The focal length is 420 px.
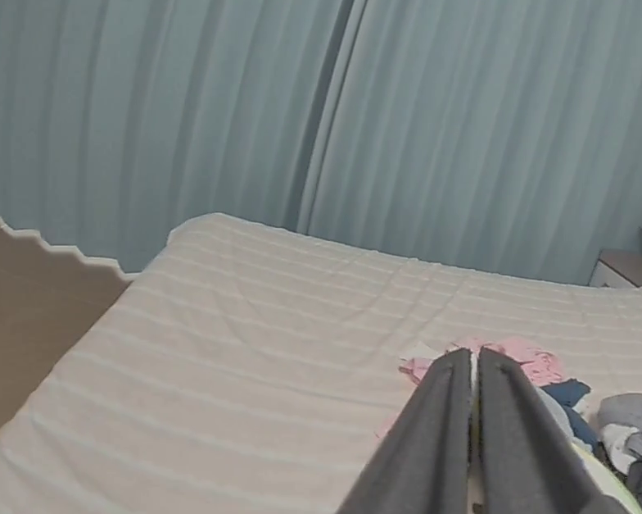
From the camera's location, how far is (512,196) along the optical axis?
1.52m

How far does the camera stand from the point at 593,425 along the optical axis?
716mm

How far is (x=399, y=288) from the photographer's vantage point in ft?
3.84

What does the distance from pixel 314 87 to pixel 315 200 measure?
395mm

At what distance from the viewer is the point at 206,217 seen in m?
1.33

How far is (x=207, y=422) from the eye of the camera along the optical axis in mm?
670

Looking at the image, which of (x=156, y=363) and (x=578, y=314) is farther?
(x=578, y=314)

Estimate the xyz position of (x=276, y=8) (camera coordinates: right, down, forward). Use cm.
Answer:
(-19.2, -79.5, 128.8)

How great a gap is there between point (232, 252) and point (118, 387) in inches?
21.11

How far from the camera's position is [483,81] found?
1.36 meters

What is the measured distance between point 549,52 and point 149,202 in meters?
1.60

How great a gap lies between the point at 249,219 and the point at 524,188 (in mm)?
1048

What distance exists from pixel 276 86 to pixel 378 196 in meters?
0.53

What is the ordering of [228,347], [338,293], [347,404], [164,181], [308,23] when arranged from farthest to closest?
[164,181] → [308,23] → [338,293] → [228,347] → [347,404]

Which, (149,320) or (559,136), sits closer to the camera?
(149,320)

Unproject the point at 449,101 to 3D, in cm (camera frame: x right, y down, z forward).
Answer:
(43.8, -54.6, 139.2)

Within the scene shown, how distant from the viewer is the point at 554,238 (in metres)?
1.62

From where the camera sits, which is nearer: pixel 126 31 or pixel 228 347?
pixel 228 347

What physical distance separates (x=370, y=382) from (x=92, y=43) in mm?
1418

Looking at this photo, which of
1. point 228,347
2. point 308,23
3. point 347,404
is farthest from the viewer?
point 308,23

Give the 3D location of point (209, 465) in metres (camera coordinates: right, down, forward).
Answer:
(-0.163, 0.285, 0.601)

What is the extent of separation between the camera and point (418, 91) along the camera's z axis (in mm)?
1385

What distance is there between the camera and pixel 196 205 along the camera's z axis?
1600mm
